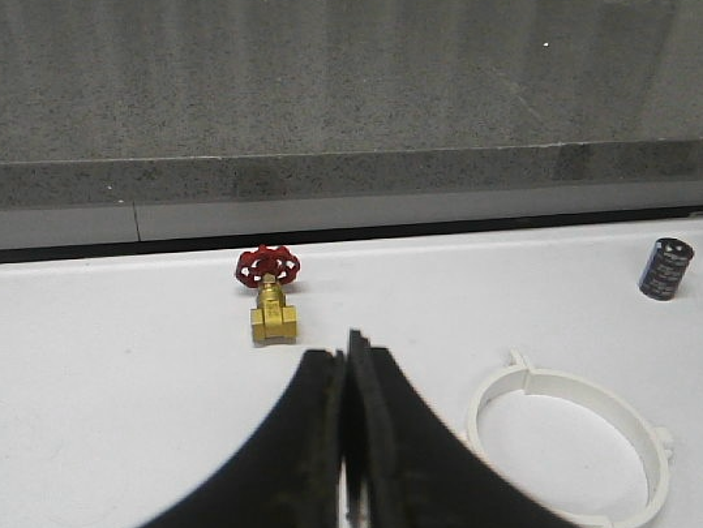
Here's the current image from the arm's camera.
Along the viewing direction, how far away is point <364, 505>? Roughly is fine. -> around 10 centimeters
What is the direct line distance between point <106, 95> and point <694, 61>? Roughly is fine. -> around 63 centimeters
What distance separates point <373, 419> from the camera? Roughly is fine. -> around 9 centimeters
Quick one: depth of point <526, 403>? Roughly is fine. -> around 45 centimeters
What's the z-distance of point <690, 94> from the camera? Roughly is fine. -> around 64 centimeters
